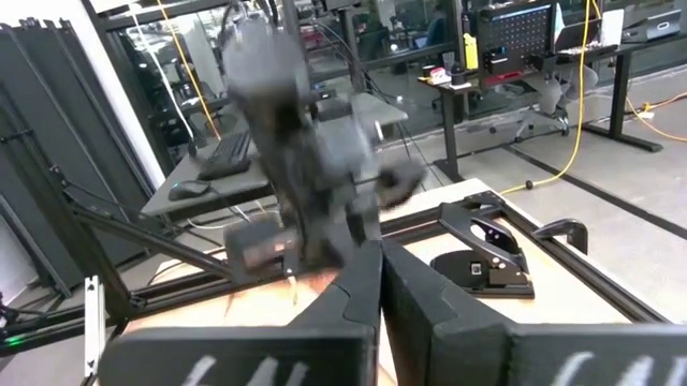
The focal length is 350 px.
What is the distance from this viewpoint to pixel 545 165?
265.5 centimetres

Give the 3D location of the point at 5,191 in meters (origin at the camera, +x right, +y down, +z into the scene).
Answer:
(-2.158, -0.011, 2.167)

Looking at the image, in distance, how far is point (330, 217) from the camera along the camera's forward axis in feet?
0.907

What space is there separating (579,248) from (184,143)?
361.3 cm

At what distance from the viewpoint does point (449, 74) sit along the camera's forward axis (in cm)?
250.4

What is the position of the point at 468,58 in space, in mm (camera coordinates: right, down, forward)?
(865, -991, 2558)

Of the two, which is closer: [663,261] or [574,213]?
[663,261]

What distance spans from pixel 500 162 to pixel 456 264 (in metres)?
2.553

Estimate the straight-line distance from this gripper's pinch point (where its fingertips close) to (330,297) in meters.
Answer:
0.044

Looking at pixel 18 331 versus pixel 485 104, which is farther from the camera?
pixel 485 104

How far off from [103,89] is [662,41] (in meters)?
4.063

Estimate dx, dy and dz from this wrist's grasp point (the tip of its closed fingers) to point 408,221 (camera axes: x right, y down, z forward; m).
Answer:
(0.106, 0.039, 0.598)

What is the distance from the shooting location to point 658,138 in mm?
2663

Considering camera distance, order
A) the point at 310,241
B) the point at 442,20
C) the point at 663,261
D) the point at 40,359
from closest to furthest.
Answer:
1. the point at 310,241
2. the point at 663,261
3. the point at 40,359
4. the point at 442,20

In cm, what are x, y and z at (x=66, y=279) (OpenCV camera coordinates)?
(-197.0, 59.6, 238.9)

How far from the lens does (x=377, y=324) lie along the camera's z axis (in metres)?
0.061

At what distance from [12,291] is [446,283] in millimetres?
3351

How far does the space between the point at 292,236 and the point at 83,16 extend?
360.4cm

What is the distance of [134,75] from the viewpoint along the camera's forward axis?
3210 millimetres

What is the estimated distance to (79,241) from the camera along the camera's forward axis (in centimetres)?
55.1

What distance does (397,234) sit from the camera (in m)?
0.681

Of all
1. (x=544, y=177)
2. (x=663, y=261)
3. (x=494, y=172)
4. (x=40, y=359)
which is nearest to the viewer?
(x=663, y=261)

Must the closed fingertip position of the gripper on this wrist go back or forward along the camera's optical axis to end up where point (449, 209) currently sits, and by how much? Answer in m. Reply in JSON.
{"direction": "forward", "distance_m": 0.418}

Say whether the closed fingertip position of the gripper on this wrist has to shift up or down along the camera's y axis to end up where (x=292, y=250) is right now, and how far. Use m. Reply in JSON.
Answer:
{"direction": "down", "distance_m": 0.028}

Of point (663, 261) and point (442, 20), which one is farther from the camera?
point (442, 20)

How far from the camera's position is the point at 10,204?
2.185 meters

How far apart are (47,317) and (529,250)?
880 mm
